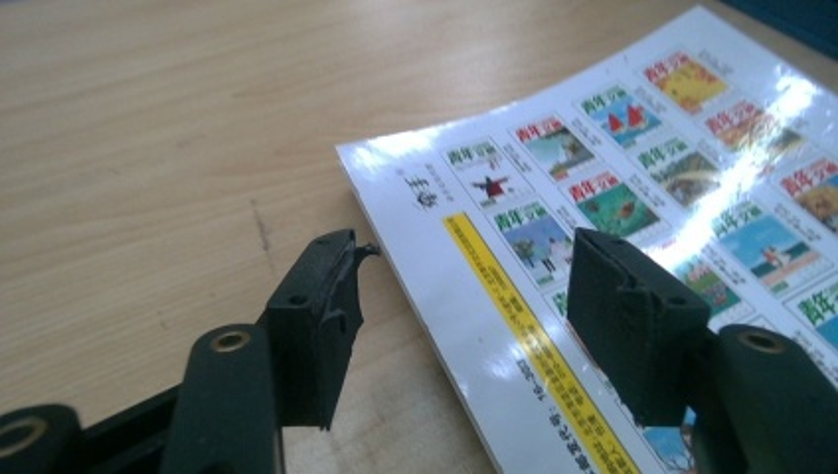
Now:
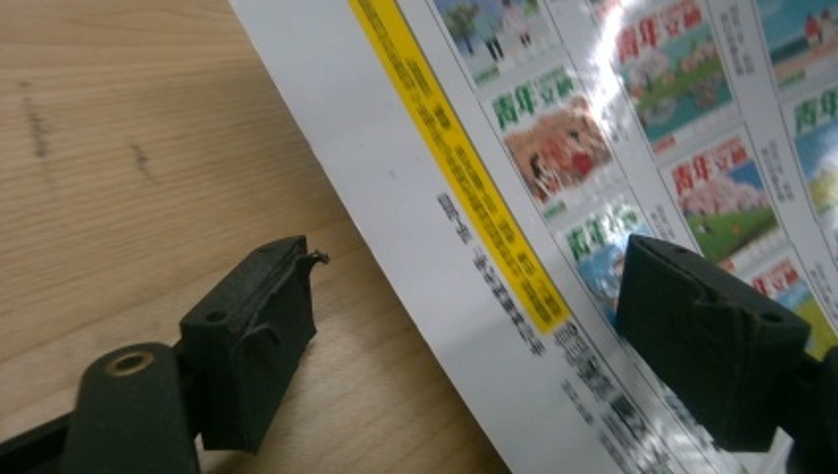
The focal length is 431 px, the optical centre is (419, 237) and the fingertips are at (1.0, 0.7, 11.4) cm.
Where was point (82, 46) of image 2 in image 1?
[282, 169]
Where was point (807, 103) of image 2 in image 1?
out of view
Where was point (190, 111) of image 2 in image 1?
[351, 207]
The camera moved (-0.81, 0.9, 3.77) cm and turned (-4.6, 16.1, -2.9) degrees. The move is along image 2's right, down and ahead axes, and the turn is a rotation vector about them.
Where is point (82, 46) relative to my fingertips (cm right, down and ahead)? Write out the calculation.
Same point in image 1: (282, 169)
Lens distortion: small
Without the rotation = (282, 169) rotated by (4.6, -16.1, 2.9) degrees = (132, 109)
Parallax in y = 109 - 46 = 63 px
Pixels from centre = 109 - 237 = -128 px
Depth = (focal length * move down - pixels from centre * move ahead) / parallax = (431 * 0.9 - (-128) * 3.77) / 63 = (387.9 - (-482.56)) / 63 = 870.46 / 63 = 13.8 cm
Right of the camera ≈ -11.0 cm
Down from the camera ≈ -6.2 cm
From the fingertips = (right, down, depth) - fingertips = (-11.0, -6.2, 13.8) - (1.0, 0.7, 11.4) = (-12.0, -6.9, 2.4) cm
Between the fingers? no
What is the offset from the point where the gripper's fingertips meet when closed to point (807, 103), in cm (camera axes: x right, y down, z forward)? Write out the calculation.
Same point in image 1: out of view, so can't triangulate
Estimated depth ≈ 12.8 cm
Right of the camera = (x - centre x) * depth / focal length = (807 - 419) * 12.8 / 431 = 11.5 cm
Down from the camera = (y - centre y) * depth / focal length = (103 - 237) * 12.8 / 431 = -4.0 cm
From the fingertips = (right, down, depth) - fingertips = (11.5, -4.0, 12.8) - (1.0, 0.7, 11.4) = (10.5, -4.7, 1.4) cm
Between the fingers? no
